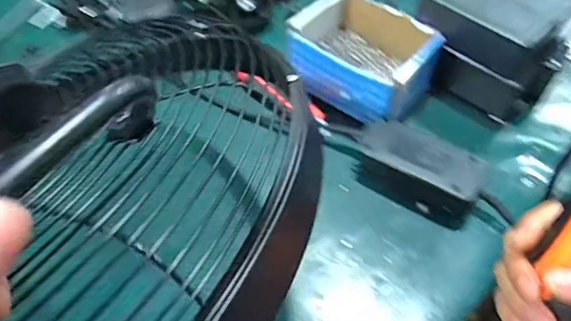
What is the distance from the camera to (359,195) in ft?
1.576

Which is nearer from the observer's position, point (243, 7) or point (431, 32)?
point (431, 32)

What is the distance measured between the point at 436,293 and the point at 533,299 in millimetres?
132

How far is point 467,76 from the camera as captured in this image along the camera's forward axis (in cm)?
53.0

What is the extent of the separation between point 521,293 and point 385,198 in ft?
0.644

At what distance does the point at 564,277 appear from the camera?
0.891ft

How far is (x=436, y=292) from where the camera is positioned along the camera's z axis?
0.413m

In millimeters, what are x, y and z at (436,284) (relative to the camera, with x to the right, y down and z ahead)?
(131, 107, 418)

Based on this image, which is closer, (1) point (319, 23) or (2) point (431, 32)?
(2) point (431, 32)

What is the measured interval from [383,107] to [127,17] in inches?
13.66

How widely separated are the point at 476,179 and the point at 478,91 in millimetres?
133

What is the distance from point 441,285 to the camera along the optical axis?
41.7cm

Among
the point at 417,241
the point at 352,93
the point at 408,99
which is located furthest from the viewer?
the point at 408,99

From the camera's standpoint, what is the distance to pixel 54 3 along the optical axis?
2.042 feet

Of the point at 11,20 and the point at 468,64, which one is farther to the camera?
the point at 11,20

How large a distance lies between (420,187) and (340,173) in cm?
8.2

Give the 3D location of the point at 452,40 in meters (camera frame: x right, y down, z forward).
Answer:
(0.178, -0.128, 0.507)

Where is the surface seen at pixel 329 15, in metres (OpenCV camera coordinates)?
(0.051, -0.169, 0.562)

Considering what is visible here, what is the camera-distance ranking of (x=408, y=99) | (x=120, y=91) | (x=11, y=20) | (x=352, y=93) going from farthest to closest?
(x=11, y=20) → (x=408, y=99) → (x=352, y=93) → (x=120, y=91)

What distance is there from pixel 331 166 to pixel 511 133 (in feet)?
0.674

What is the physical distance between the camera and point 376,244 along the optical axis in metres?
0.448

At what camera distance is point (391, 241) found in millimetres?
448

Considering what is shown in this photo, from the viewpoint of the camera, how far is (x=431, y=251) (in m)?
0.439
